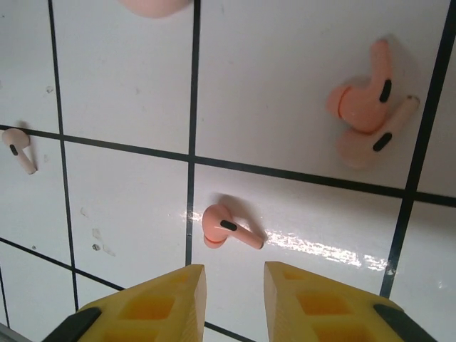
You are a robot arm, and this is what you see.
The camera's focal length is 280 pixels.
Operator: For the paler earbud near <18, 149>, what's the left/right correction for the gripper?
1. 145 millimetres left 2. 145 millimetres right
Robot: 1. 145 millimetres left
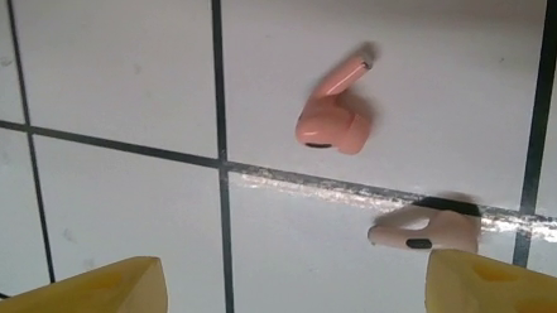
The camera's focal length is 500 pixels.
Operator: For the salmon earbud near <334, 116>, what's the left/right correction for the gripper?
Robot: 13 millimetres right.
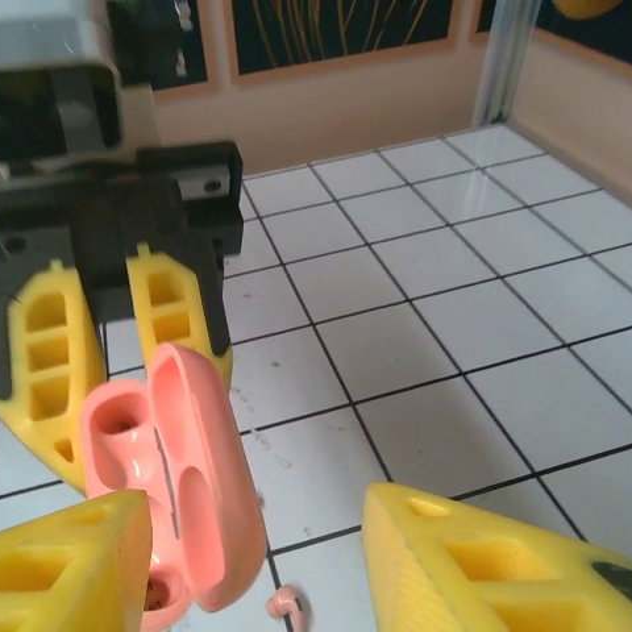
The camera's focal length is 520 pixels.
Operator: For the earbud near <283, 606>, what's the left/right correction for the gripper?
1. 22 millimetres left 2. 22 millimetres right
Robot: 2. 22 millimetres right
